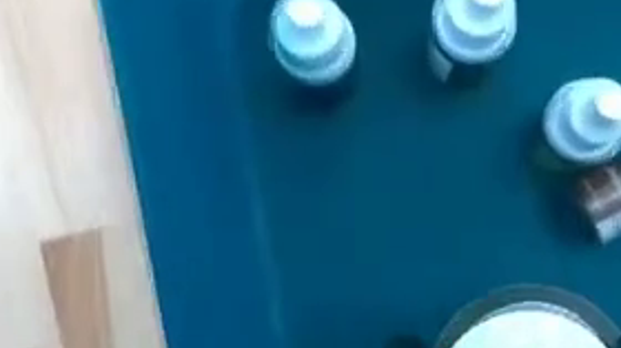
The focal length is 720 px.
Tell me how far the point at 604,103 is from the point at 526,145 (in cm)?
4.7

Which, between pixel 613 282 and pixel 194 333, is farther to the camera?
pixel 613 282

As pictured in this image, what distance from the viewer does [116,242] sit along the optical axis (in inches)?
7.73

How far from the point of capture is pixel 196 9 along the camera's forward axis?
0.593ft

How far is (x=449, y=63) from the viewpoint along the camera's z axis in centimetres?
17.1

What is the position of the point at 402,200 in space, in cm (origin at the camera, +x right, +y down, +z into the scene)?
(2.5, 0.7, 19.0)

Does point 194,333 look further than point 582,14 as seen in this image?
No

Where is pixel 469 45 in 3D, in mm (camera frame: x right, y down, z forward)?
(35, -28, 157)

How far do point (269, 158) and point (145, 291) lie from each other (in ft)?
0.154

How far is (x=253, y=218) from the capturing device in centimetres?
19.0

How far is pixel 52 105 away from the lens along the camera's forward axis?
20.1 cm

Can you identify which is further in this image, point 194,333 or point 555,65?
point 555,65

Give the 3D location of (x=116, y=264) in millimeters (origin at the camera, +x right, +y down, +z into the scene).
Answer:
(-48, 24, 196)

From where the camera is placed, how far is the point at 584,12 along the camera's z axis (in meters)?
0.190

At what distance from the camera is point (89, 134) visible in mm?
200

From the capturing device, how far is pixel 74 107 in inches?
7.91

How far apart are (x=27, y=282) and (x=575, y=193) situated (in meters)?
0.140

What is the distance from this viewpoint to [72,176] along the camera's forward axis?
19.9 centimetres

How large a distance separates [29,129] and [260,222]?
6.3cm

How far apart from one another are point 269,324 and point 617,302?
9.3 cm

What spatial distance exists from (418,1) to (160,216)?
0.100 metres
